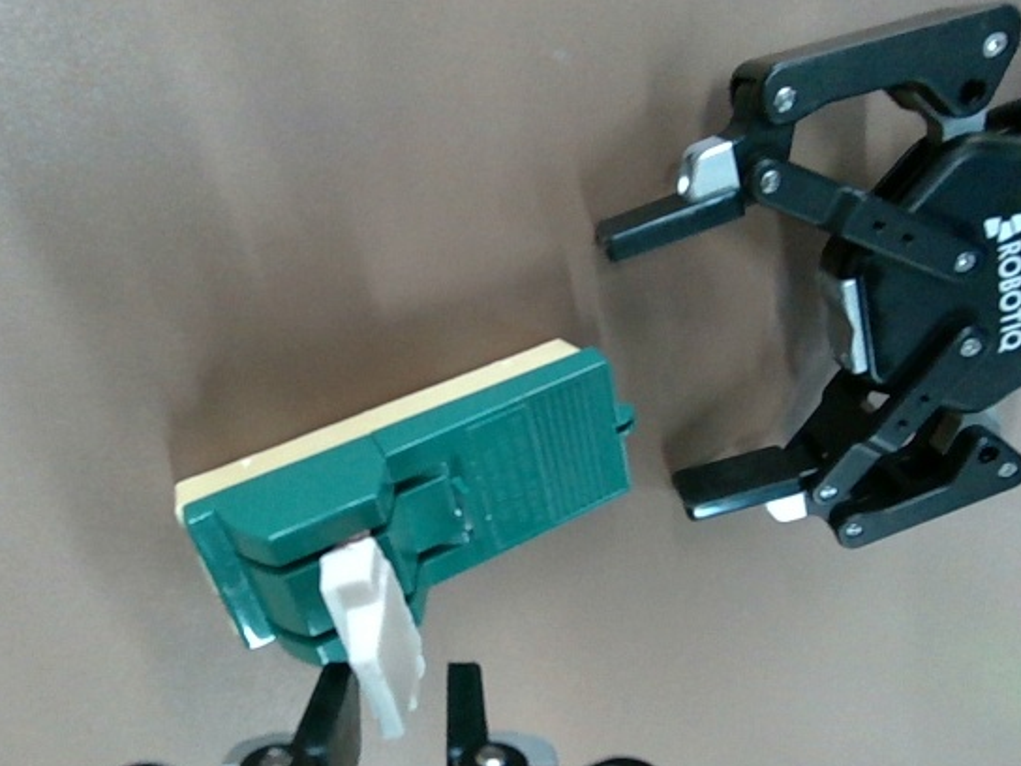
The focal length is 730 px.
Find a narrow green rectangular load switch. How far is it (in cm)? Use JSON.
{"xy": [490, 457], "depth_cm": 19.2}
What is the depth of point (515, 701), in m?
0.261
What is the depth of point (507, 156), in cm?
19.5
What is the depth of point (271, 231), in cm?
18.2
